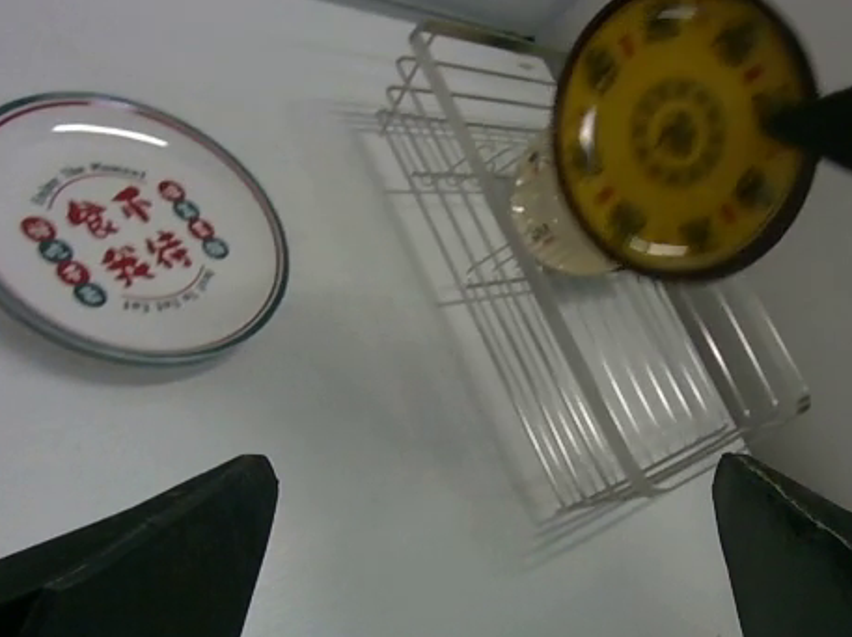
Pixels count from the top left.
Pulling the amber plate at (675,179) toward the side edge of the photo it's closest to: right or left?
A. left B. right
B. right
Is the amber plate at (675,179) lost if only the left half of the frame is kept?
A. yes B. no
A. yes
